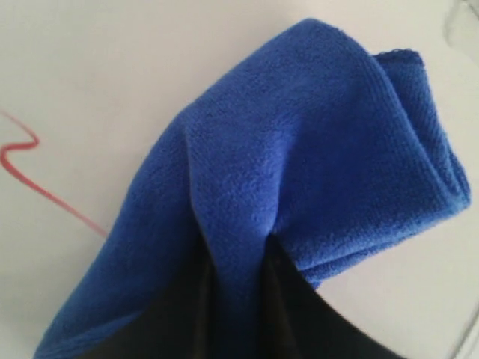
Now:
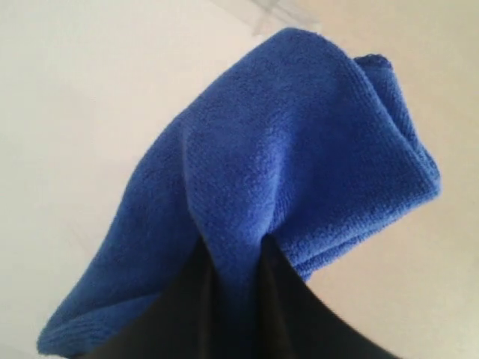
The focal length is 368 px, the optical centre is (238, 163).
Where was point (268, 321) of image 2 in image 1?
on the gripper
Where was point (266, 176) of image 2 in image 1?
moved
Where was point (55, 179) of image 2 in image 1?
hidden
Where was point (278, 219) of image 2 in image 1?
moved
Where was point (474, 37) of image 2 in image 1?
out of view
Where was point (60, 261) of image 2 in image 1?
out of view
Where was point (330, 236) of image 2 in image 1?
moved
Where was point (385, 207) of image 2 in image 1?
moved
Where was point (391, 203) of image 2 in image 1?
moved
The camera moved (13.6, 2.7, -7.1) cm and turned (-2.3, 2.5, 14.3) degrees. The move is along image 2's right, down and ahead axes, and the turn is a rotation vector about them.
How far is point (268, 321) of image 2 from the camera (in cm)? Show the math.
Match in image 1: it moves with the camera, so can't triangulate
Depth: about 8.4 cm
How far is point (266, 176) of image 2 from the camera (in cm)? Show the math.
Match in image 1: it moved, so can't triangulate
Depth: about 11.3 cm
